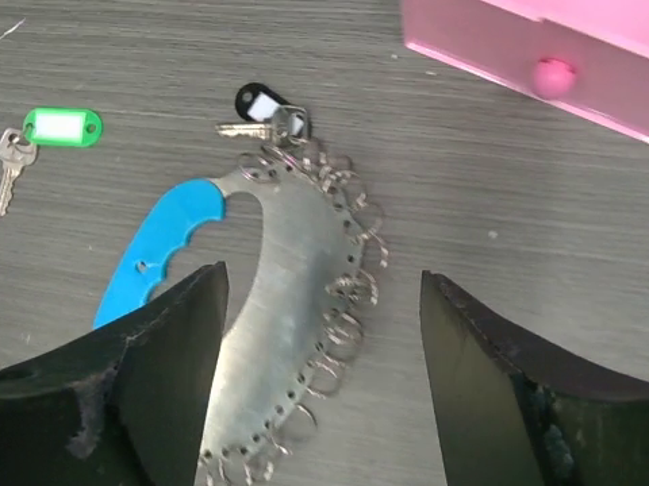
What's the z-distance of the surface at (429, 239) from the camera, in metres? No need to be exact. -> 0.27 m
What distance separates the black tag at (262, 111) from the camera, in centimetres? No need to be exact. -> 28 cm
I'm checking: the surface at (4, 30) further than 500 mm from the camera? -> no
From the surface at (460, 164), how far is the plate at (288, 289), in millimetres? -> 110 mm
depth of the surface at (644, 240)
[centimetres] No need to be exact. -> 25 cm
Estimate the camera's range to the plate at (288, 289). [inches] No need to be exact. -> 11 in
